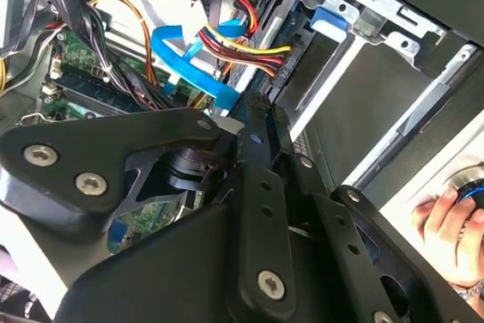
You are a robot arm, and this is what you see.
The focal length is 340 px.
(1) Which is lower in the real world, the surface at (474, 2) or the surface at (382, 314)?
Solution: The surface at (474, 2)
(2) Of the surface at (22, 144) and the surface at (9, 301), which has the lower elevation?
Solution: The surface at (9, 301)
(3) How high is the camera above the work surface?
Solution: 12.5 inches
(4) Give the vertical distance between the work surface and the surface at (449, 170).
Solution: 0.0 inches
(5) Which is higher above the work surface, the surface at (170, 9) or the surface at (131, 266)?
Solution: The surface at (131, 266)
